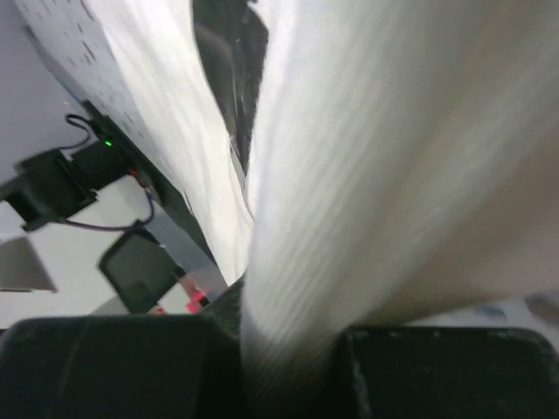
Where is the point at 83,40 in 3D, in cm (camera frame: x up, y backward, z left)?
(17.3, -33.7, 20.2)

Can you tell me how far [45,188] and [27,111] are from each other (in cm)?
33.3

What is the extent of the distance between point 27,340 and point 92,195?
507 mm

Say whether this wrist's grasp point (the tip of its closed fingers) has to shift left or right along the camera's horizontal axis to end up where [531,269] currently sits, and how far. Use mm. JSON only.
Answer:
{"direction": "right", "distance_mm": 69}

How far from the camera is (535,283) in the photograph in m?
0.10

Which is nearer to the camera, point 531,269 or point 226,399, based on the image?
point 226,399

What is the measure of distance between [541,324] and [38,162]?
0.52 meters

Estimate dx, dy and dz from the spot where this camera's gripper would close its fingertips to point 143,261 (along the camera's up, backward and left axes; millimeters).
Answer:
(-209, -1523, 696)

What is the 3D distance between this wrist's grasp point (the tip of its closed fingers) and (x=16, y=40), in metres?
0.68

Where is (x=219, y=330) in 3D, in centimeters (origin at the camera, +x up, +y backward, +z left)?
(-1.3, -3.8, 0.7)

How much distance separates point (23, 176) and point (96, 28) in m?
0.24

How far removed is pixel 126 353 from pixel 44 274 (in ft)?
4.03

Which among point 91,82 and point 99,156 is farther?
point 99,156

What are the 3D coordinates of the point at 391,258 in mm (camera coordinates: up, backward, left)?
(-9, -73, -22)

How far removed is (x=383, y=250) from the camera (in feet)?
0.24

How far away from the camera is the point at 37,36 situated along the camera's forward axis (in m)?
0.53

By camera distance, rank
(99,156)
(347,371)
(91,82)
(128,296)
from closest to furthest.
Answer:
(347,371) → (91,82) → (99,156) → (128,296)

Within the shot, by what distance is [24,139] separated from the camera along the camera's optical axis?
0.68m

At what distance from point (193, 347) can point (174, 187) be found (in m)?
0.41

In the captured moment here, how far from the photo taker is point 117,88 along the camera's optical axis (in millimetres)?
349

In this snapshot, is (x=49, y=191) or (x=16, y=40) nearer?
(x=49, y=191)

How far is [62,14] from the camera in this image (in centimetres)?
34.0

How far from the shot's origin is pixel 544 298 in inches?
4.14

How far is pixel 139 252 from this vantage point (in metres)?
1.71

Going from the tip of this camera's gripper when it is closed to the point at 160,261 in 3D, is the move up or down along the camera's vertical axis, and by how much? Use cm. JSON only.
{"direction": "down", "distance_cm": 20.5}

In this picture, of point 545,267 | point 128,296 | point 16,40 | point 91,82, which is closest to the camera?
point 545,267

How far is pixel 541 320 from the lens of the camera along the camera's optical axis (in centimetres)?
11.2
